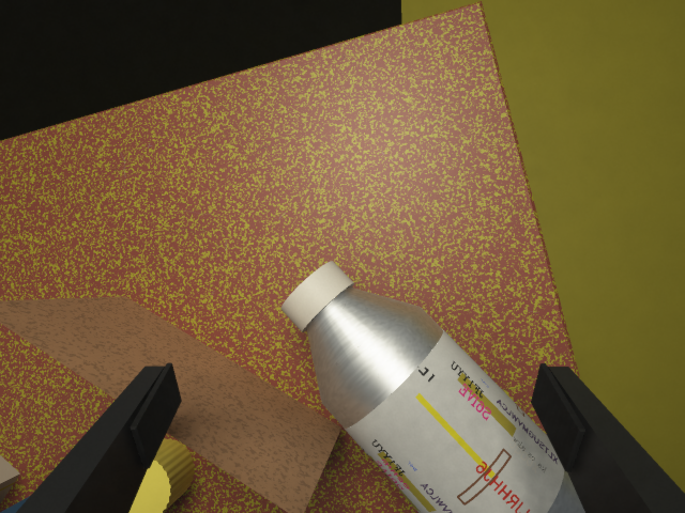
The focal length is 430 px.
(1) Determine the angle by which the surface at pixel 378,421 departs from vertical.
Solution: 68°
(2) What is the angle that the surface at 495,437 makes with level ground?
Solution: 33°
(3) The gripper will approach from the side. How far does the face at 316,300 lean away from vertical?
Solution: 87°
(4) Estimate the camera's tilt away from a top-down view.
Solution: 9°
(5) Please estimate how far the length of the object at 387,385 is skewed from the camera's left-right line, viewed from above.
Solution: 46°
